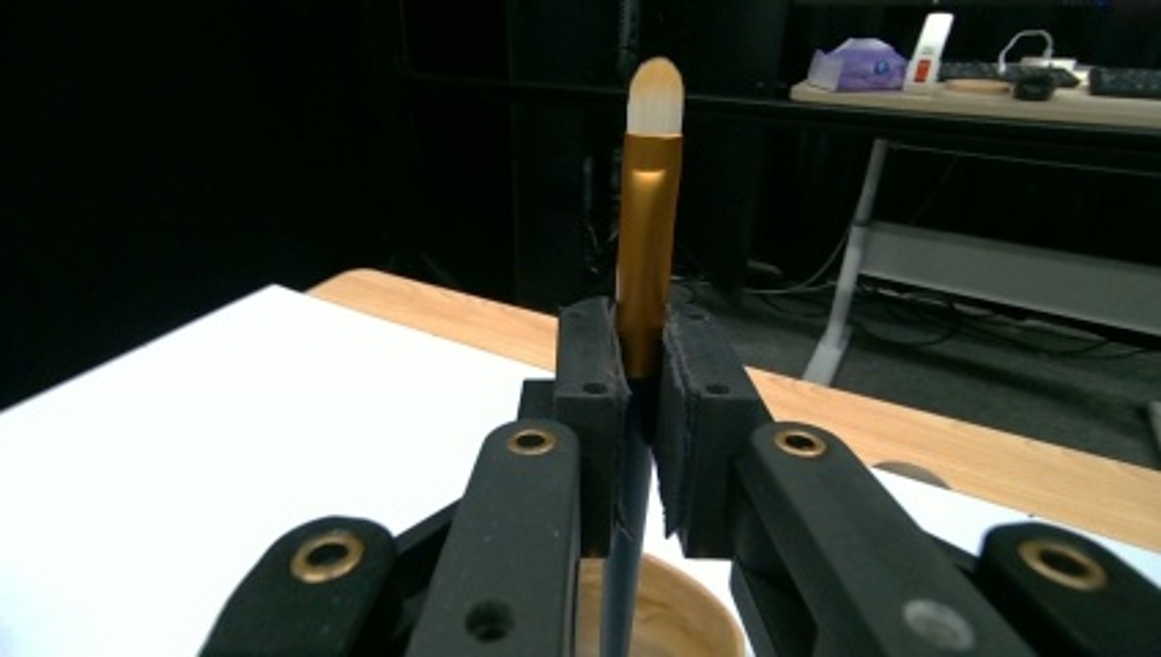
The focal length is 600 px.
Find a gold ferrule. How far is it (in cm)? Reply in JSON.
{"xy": [650, 171], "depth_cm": 8.9}
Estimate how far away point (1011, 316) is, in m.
1.800
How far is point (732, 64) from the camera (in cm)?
149.0
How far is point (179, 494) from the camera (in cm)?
33.5
